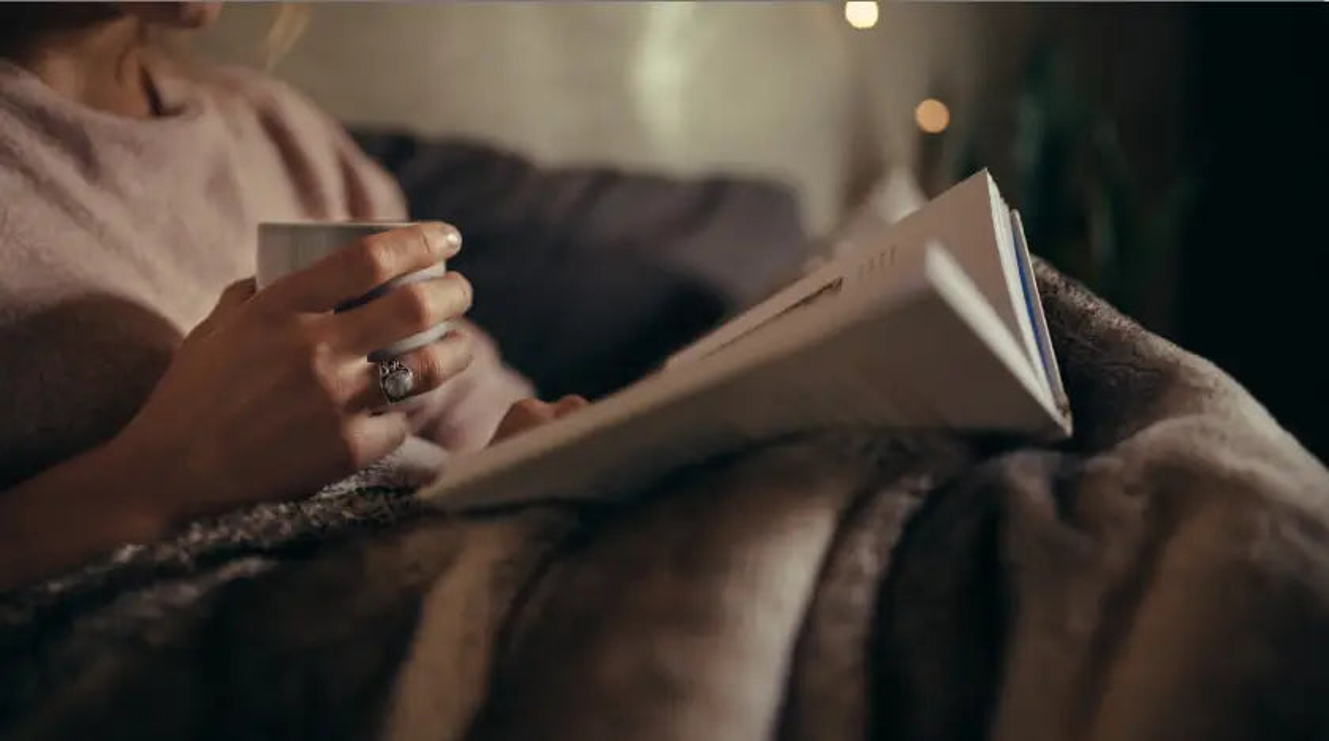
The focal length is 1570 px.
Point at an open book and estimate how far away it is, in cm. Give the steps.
Pixel: (818, 366)
Endpoints: (420, 494), (1032, 290)
Size in the image = sqrt((1032 - 420)^2 + (494 - 290)^2) = 645 px
True size: about 23.1 cm
Distance = focal length * true size / size in the image = 1570 * 23.1 / 645 = 56.2 cm
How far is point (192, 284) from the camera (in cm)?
87.2
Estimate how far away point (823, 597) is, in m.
0.553
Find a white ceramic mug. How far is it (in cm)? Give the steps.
Pixel: (325, 243)
Endpoints: (258, 225), (448, 323)
Size in the image = sqrt((448 - 258)^2 + (323 - 225)^2) = 214 px
True size: about 9.5 cm
Distance = focal length * true size / size in the image = 1570 * 9.5 / 214 = 69.7 cm
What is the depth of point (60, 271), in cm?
77.1
